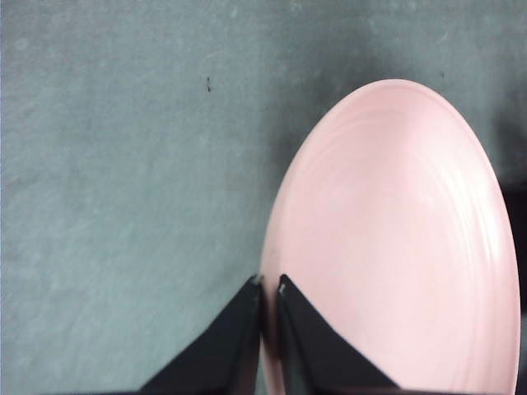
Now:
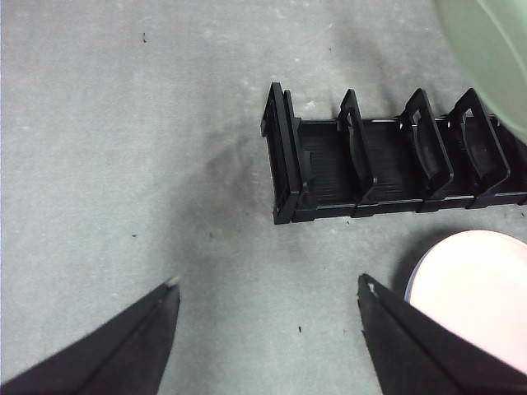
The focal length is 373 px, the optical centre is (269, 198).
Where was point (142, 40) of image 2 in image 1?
[206, 89]
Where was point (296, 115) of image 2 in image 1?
hidden
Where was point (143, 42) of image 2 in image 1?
[208, 91]
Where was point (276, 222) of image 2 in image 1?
hidden
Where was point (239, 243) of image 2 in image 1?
hidden
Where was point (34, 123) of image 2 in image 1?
[105, 205]
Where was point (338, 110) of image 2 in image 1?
hidden
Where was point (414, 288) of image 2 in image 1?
out of view
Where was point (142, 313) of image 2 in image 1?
on the gripper
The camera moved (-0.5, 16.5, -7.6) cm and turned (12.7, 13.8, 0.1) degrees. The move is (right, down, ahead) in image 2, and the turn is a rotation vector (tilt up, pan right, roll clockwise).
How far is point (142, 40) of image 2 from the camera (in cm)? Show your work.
In image 1: (206, 89)
Lens distortion: small
Corrected for the turn = (206, 89) rotated by (-12.7, -13.8, -0.1) degrees = (112, 171)
Disparity in y = 171 - 40 = 131 px
Pixels from centre = 171 - 198 = -27 px
Depth = (focal length * move down - pixels from centre * move ahead) / disparity = (373 * 16.5 - (-27) * (-7.6)) / 131 = (6154.5 - 205.2) / 131 = 5949.3 / 131 = 45.4 cm
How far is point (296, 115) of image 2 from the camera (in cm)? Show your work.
In image 1: hidden, so can't triangulate
Depth by eye ~ 45.1 cm
